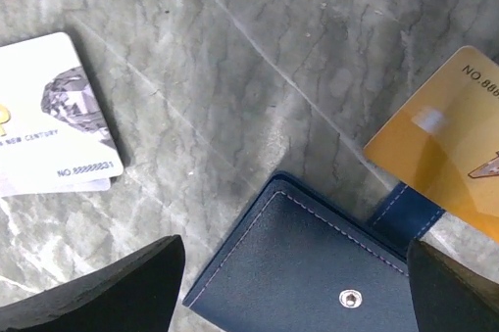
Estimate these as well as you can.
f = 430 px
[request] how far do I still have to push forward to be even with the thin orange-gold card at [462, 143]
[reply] 0.8 inches.
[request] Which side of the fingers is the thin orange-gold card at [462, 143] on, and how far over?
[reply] 2.2 inches right.
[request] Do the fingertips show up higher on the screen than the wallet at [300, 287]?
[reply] Yes.
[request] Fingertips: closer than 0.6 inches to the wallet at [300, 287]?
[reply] No.
